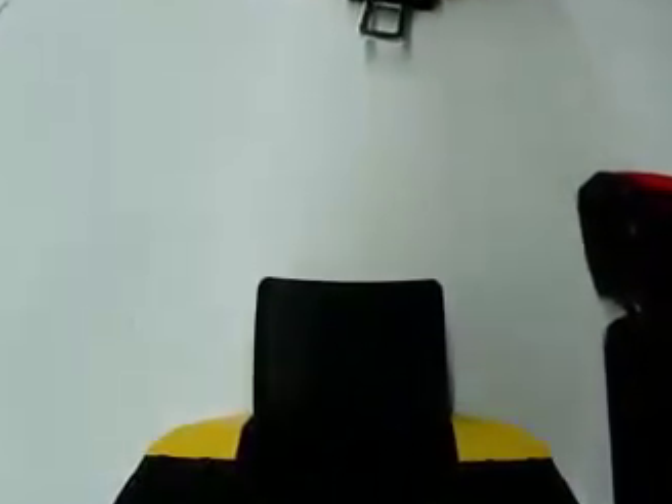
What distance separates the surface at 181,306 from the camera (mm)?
Roughly 144 millimetres.
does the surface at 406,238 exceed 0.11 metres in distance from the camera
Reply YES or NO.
YES
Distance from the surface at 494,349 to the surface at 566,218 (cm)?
About 6.0 centimetres, straight-line.
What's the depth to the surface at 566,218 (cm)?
Somewhere near 15.1 centimetres.
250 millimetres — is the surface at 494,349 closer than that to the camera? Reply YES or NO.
YES
